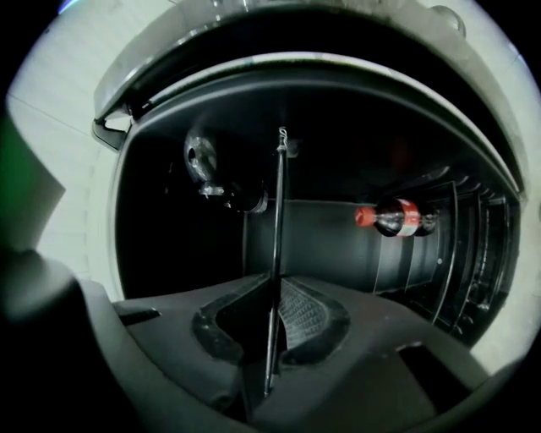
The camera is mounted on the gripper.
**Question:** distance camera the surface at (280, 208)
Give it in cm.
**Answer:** 10.7 cm

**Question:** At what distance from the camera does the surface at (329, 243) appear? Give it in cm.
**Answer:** 31.2 cm

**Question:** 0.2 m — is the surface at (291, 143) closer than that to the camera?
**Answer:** yes

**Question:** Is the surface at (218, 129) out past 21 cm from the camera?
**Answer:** no

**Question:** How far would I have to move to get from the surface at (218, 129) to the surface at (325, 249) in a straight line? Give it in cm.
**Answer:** 33.2 cm

